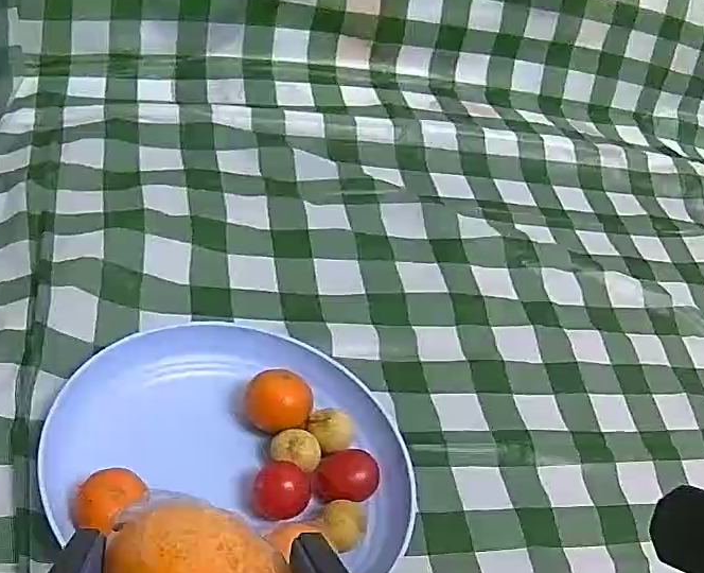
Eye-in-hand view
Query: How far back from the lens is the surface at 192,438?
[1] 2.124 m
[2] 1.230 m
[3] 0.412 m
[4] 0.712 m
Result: [3]
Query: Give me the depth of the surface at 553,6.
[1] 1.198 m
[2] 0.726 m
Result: [2]
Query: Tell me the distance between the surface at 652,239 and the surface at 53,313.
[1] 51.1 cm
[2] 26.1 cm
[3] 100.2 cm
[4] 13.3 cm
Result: [1]
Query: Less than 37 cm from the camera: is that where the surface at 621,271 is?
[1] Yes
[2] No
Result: [2]
